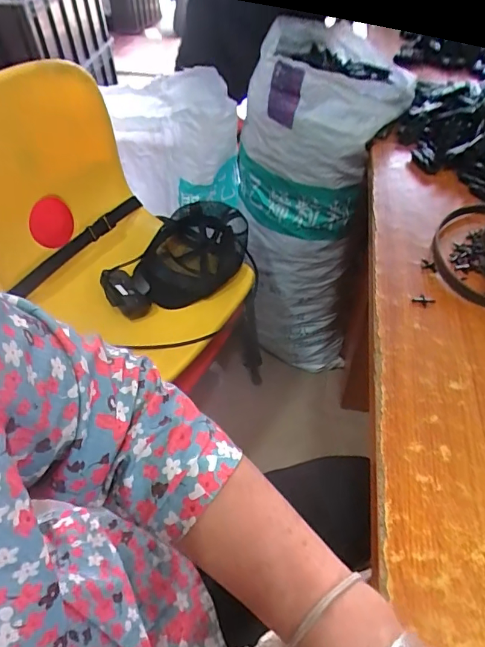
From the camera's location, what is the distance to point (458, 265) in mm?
552

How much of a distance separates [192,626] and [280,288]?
73.9 centimetres

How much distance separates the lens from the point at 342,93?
764 millimetres

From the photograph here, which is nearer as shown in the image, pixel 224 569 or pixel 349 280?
pixel 224 569

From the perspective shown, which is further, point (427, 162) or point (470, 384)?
point (427, 162)

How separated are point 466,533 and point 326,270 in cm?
70.3

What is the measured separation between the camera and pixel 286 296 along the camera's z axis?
3.352ft

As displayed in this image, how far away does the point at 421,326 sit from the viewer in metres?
0.48

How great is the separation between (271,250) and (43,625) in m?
0.81

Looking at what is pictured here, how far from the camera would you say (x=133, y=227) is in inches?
34.28

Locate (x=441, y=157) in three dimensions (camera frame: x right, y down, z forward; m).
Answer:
(0.312, -0.261, 0.722)

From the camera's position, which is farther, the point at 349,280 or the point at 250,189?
the point at 349,280

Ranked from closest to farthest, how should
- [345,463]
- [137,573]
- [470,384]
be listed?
1. [137,573]
2. [470,384]
3. [345,463]

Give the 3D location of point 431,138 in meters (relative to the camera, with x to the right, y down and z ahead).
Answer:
(0.314, -0.308, 0.764)

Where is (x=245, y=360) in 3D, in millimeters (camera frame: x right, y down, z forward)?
(7, 98, 1229)

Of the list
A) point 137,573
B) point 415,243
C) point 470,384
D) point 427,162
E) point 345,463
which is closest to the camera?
point 137,573

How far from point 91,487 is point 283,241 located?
2.393ft

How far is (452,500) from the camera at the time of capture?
0.35 m

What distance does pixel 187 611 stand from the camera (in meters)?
0.36

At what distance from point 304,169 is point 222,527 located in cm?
70.1

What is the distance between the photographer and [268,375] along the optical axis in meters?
1.23

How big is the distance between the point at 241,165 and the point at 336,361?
0.56 m

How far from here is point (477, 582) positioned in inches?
12.12
